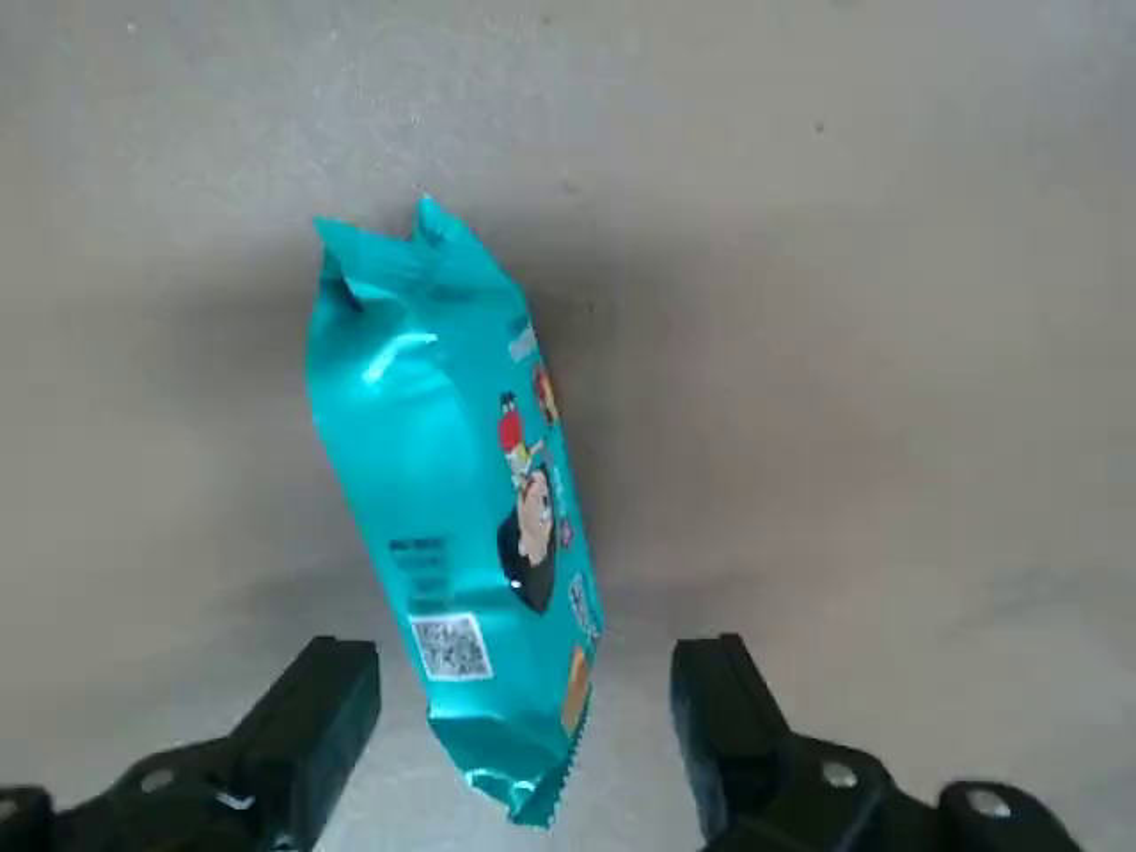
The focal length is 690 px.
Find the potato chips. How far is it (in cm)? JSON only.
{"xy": [453, 517], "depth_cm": 12.6}
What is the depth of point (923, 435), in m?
0.193
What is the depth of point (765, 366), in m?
0.179
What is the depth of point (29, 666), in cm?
17.0
